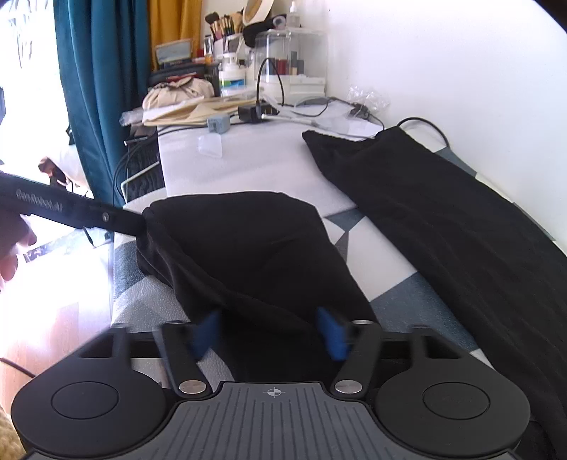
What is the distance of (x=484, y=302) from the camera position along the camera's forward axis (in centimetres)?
16.6

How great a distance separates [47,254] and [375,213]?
189.1 cm

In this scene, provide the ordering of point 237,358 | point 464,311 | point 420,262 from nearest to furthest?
1. point 237,358
2. point 464,311
3. point 420,262

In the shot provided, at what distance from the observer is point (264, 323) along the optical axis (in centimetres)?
13.4

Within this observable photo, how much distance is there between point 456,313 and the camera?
6.64 inches

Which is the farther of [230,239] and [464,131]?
[464,131]

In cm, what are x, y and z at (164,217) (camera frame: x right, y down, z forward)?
(-8.6, -2.3, 20.1)

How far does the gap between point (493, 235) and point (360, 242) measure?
183 millimetres

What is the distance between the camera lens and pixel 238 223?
0.208 meters

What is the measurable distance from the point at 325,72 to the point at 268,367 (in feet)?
2.598

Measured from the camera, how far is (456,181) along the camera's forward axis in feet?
1.047

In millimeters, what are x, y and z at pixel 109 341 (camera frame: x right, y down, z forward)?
(-56, 33, 75)

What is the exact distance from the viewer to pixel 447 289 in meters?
0.182

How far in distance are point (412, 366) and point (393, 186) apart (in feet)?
0.936

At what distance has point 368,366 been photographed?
65mm

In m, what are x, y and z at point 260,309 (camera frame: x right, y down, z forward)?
(-0.005, 0.033, 0.135)

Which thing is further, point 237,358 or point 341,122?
point 341,122

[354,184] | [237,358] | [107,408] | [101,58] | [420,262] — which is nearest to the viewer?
[107,408]

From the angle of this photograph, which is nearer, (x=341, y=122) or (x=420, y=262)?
(x=420, y=262)

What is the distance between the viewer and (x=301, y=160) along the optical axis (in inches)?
14.43

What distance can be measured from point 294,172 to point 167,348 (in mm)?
304

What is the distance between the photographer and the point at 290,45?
1.933 ft

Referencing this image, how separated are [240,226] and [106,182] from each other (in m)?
1.322
